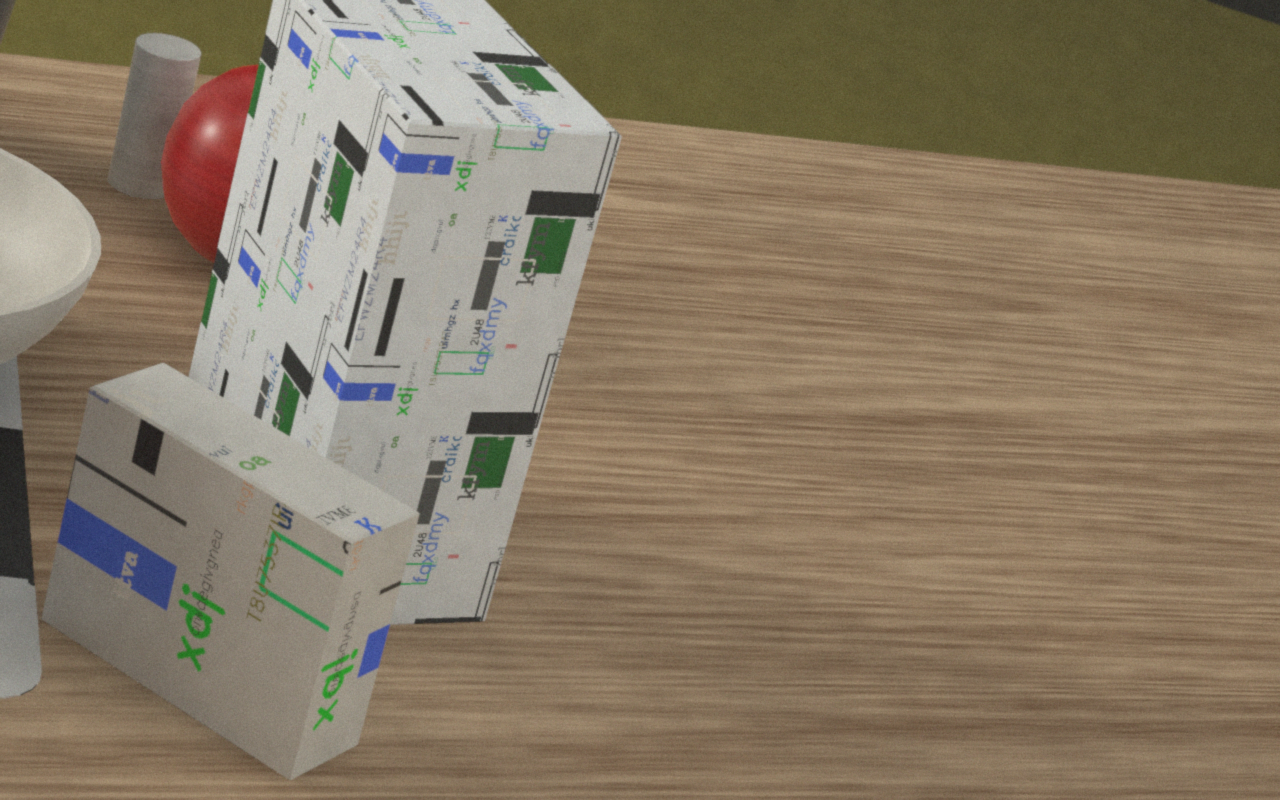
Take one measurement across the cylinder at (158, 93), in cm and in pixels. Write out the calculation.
Real size ≈ 5.9 cm
Endpoints: (137, 197), (171, 35)
Size in the image = sqrt((171 - 137)^2 + (197 - 35)^2) = 166 px
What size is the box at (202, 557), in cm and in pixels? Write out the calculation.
Real size ≈ 9.4 cm
Endpoints: (70, 480), (379, 661)
Size in the image = sqrt((379 - 70)^2 + (661 - 480)^2) = 358 px
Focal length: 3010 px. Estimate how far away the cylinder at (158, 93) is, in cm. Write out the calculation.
Distance = focal length * real size / size in the image = 3010 * 5.9 / 166 = 107.0 cm
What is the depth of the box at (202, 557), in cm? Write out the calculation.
Distance = focal length * real size / size in the image = 3010 * 9.4 / 358 = 79.0 cm
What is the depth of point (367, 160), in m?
0.793
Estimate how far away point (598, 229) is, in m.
1.156
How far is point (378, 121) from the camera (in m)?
0.788
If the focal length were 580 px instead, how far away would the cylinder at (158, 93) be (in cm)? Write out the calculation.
Distance = focal length * real size / size in the image = 580 * 5.9 / 166 = 20.6 cm
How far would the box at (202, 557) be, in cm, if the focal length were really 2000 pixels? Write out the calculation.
Distance = focal length * real size / size in the image = 2000 * 9.4 / 358 = 52.5 cm
